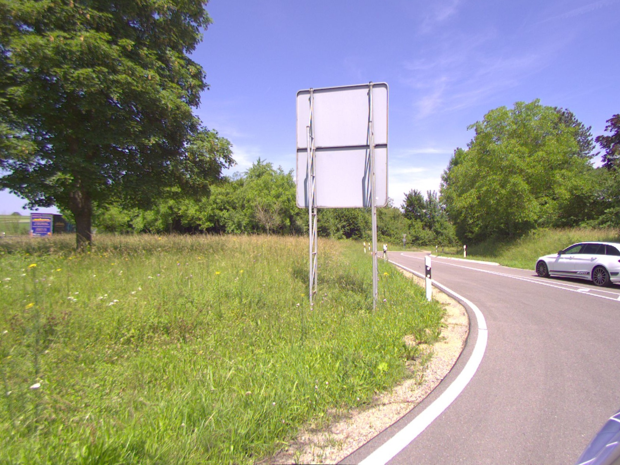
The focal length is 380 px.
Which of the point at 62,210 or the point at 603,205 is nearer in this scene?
the point at 62,210

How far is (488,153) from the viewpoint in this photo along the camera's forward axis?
113 feet

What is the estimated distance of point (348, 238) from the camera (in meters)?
58.2

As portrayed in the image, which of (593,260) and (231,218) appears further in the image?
(231,218)

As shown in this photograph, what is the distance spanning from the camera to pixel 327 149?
329 inches

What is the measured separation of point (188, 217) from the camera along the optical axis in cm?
4500

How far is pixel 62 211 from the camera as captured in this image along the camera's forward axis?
50.1 feet

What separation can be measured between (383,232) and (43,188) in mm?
65090

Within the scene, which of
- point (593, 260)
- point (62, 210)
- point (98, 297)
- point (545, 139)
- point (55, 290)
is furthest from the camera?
point (545, 139)

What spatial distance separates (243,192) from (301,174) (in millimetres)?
40139

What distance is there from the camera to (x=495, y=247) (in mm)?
32690

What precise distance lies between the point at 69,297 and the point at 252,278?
131 inches

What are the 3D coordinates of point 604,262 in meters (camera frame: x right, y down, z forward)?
(9.51, 0.94, 12.36)

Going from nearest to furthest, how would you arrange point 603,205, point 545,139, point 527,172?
point 527,172 < point 545,139 < point 603,205

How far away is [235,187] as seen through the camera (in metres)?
52.4

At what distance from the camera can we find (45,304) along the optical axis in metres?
6.14

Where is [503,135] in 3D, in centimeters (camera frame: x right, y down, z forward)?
(1555, -752, 3077)

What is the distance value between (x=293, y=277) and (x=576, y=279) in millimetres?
11613

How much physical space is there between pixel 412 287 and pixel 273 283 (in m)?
3.54

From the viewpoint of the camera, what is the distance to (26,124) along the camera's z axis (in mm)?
10888

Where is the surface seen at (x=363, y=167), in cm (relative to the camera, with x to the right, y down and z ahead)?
(114, -132, 814)

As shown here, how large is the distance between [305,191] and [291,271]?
206 centimetres

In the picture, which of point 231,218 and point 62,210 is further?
point 231,218
